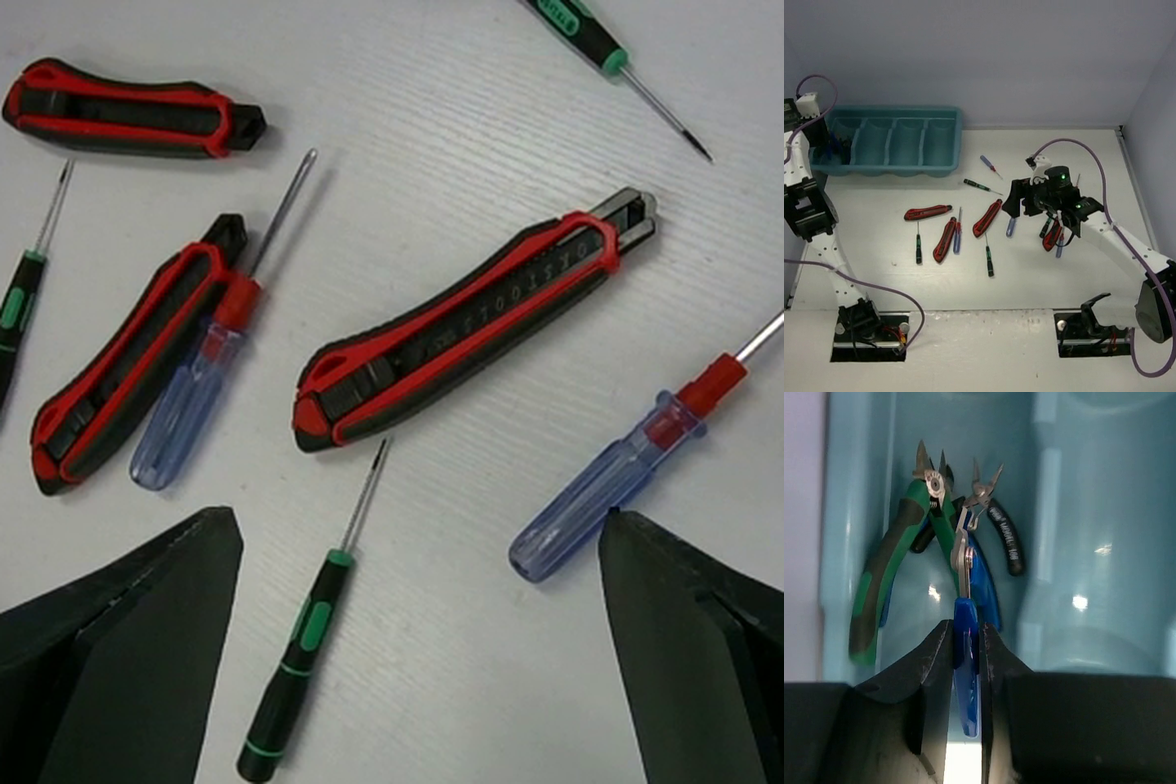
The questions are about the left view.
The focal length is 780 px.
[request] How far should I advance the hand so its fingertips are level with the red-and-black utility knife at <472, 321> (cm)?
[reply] The axial distance from the jaws to the red-and-black utility knife at <472, 321> is 13.3 cm.
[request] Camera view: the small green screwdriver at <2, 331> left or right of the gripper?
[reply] Compared with the jaws, the small green screwdriver at <2, 331> is off to the left.
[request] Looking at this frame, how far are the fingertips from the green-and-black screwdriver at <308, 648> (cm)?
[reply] The straight-line distance between the gripper tips and the green-and-black screwdriver at <308, 648> is 17.8 cm.
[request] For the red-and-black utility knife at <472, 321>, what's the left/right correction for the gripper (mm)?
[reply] To be in line with the red-and-black utility knife at <472, 321>, the fingertips should slide 20 mm to the right.
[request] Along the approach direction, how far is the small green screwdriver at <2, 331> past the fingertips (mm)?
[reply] Along the tool axis, the small green screwdriver at <2, 331> sits beyond the tool tip by 199 mm.
